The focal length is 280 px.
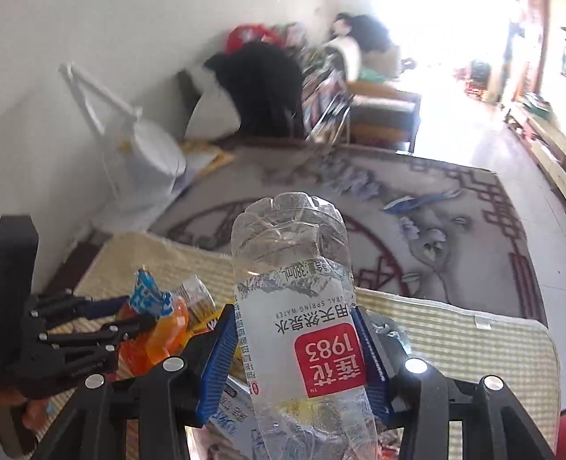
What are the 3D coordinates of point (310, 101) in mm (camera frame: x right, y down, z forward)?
(128, -622, 1227)

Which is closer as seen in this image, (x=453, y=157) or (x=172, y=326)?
(x=172, y=326)

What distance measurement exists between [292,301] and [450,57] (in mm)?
5405

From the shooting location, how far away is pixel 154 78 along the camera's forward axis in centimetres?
62.9

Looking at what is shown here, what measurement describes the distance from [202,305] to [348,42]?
8.218ft

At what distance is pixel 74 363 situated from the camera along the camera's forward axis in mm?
122

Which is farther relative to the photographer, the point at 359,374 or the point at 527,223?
the point at 527,223

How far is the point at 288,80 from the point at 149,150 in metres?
0.490

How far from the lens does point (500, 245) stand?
345 millimetres

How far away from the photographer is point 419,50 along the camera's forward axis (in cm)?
370.4

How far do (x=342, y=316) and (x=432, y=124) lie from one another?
3097mm

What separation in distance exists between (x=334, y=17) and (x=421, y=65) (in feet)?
8.178

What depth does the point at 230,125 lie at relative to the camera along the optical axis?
0.680 m

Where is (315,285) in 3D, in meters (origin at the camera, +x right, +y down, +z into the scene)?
(0.013, 0.022, 0.108)

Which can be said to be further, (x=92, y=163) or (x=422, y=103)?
(x=422, y=103)

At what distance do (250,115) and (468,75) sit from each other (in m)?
4.597

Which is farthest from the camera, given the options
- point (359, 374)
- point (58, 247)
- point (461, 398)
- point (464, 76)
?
point (464, 76)

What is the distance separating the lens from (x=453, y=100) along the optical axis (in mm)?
3190

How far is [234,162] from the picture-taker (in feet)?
1.933

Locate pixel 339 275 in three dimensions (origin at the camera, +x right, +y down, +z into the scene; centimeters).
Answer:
(2.4, 1.9, 11.2)

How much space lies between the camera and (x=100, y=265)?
1.294 feet

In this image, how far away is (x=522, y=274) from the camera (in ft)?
0.980

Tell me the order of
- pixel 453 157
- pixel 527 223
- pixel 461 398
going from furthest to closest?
pixel 453 157, pixel 527 223, pixel 461 398
